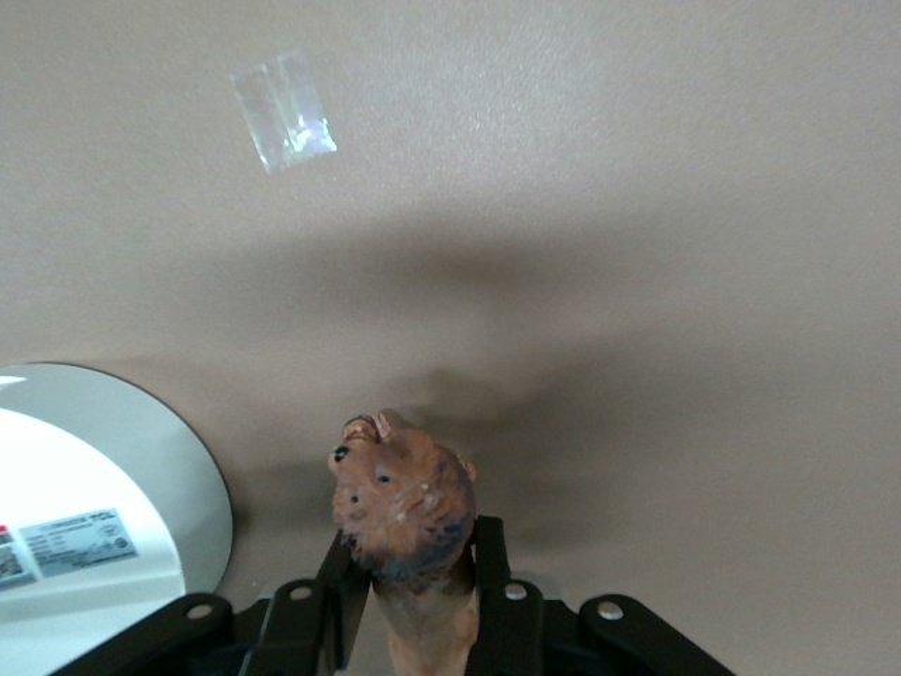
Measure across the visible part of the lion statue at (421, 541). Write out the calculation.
Actual size ≈ 2.9 cm
Opposite edges: (351, 544), (469, 540)
Size in pixels = √((469 − 351)² + (544 − 540)²) = 118 px
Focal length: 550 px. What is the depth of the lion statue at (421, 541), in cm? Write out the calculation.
Depth = focal length × actual size / size in pixels = 550 × 2.9 / 118 = 13.5 cm
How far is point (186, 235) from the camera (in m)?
0.173
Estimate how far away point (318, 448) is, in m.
0.193
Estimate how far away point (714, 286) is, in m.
0.176
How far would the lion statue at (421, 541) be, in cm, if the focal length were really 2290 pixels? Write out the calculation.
Depth = focal length × actual size / size in pixels = 2290 × 2.9 / 118 = 56.3 cm
